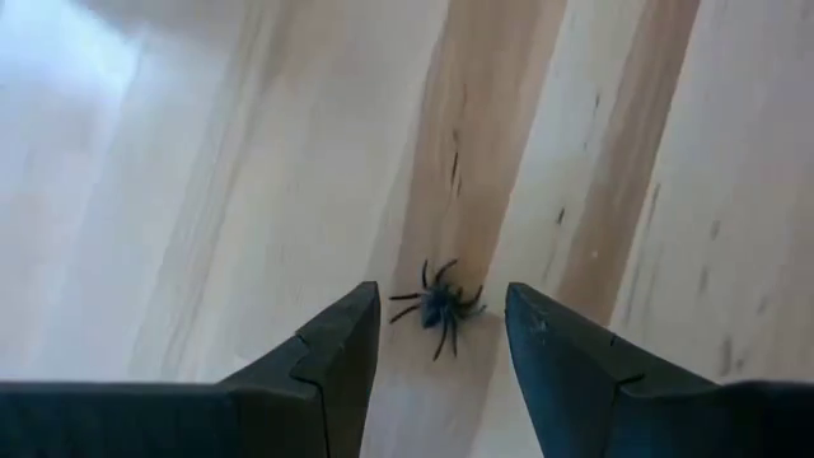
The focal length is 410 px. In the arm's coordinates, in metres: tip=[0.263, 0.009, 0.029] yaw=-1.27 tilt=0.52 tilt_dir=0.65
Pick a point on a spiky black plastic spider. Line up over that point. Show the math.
Spiky black plastic spider: pixel (441, 304)
Spot straight below the gripper: (460, 300)
Offset right in the image ≈ -0.007 m
Offset up in the image ≈ -0.001 m
Image right, in the arm's axes = (cos(yaw), sin(yaw)) = (cos(-1.27), sin(-1.27)) = (0.296, -0.955)
Image up, in the arm's axes = (-sin(yaw), cos(yaw)) = (0.955, 0.296)
Move = offset right × image right + offset up × image up = -0.007 × (0.296, -0.955) + (-0.001) × (0.955, 0.296) = (-0.003, 0.006) m
New position = tip + move = (0.263, 0.009) + (-0.003, 0.006) = (0.260, 0.015) m
Length of the move = √((-0.003)² + 0.006²) = 0.007 m
Lined up already (within 0.02 m)? 0.007 < 0.02, so yes
